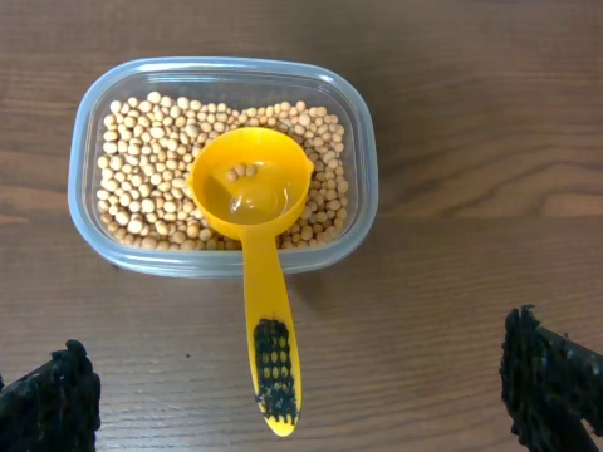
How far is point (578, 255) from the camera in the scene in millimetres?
309

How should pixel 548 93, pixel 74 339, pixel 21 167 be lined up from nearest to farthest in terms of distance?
pixel 74 339 < pixel 21 167 < pixel 548 93

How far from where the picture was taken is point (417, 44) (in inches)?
13.23

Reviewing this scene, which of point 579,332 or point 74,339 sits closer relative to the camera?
point 74,339

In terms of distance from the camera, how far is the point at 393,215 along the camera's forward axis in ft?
0.971

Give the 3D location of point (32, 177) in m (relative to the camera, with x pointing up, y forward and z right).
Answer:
(0.033, 0.266, -0.182)

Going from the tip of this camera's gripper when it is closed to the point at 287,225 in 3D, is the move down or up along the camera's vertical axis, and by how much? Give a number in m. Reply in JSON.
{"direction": "up", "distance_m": 0.035}

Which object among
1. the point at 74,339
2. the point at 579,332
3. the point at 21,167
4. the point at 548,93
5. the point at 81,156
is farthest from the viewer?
the point at 548,93

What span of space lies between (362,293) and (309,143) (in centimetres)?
10.7

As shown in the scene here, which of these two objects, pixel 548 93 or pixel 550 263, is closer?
pixel 550 263

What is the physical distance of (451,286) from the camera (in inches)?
11.38

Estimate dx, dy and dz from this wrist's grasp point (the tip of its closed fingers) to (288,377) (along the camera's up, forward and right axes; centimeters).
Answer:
(-3.2, 8.3, -0.1)

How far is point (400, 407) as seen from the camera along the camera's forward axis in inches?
10.42

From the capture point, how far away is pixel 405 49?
33.3 cm

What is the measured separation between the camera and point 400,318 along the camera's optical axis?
0.914ft

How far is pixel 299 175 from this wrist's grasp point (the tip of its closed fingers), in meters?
0.147

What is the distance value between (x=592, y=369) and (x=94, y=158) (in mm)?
220

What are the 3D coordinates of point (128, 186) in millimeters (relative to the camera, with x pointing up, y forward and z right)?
(21, 215, -93)

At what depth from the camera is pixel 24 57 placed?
0.938 feet

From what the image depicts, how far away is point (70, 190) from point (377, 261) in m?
0.194

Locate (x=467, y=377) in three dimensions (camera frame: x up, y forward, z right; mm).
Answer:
(-101, 275, 111)

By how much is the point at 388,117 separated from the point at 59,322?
10.62 inches

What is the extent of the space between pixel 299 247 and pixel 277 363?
0.190ft

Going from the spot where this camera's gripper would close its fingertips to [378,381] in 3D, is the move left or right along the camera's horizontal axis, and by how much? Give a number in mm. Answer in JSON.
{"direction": "right", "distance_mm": 54}

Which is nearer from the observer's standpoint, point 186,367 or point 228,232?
point 228,232

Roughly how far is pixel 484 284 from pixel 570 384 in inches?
9.42

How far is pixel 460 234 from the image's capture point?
30.0 centimetres
